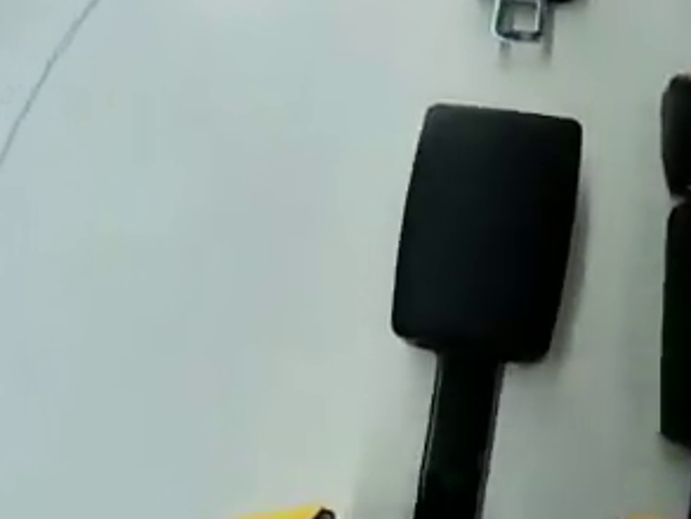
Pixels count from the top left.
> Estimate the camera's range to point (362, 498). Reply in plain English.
It's roughly 14.2 cm from the lens.
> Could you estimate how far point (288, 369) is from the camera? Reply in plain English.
I'd estimate 16.3 cm.
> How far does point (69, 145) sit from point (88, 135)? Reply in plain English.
I'd say 1.4 cm.
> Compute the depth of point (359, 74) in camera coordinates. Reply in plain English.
The depth is 20.1 cm.
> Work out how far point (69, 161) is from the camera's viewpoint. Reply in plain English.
Approximately 23.4 cm.
